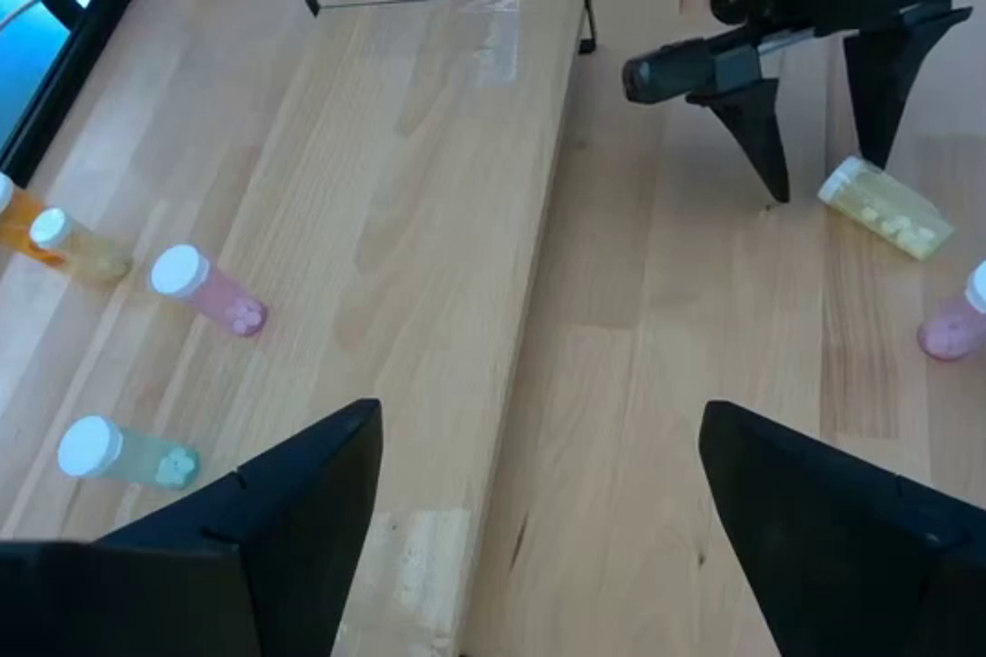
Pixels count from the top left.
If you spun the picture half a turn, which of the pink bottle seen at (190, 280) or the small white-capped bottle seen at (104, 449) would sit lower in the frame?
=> the pink bottle
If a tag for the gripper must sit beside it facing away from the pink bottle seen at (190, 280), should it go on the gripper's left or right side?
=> right
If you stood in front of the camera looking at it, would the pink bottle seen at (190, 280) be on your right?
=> yes
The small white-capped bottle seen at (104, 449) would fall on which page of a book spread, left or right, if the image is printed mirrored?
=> right
